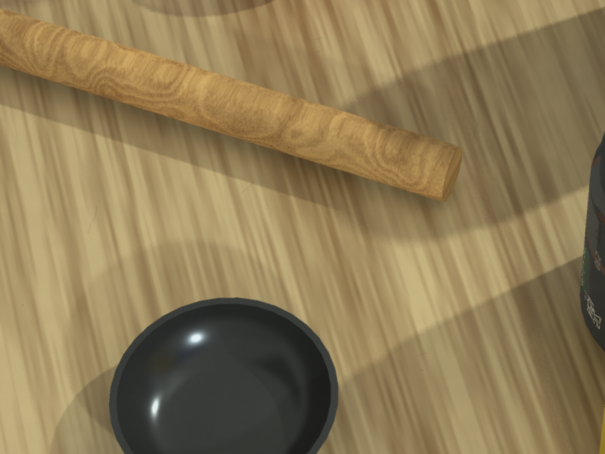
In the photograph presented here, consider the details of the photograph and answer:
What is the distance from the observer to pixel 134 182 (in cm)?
93.8

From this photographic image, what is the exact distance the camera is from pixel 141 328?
89.7 cm

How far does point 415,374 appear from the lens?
2.875ft

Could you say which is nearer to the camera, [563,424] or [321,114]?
[563,424]

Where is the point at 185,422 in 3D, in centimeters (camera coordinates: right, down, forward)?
(-4.7, 7.9, 86.6)

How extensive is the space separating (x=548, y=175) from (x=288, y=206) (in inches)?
4.48

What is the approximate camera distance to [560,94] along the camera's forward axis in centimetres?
95.0

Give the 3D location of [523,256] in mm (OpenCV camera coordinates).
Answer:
(94, 12, 905)

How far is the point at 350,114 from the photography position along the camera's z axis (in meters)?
0.923

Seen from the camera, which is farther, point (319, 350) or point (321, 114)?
point (321, 114)

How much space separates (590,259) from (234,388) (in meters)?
0.155

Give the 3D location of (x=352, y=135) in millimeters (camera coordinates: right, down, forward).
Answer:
(22, -39, 914)

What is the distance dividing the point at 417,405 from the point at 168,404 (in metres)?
0.101

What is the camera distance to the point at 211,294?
904 mm

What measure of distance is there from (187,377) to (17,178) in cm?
13.3

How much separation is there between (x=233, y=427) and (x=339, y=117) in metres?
0.147

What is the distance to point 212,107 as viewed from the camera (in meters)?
0.931

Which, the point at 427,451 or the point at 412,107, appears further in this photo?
the point at 412,107

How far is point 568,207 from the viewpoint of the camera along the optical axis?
3.008 feet

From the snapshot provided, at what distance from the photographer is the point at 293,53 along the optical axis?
973mm

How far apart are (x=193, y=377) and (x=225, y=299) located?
0.035m
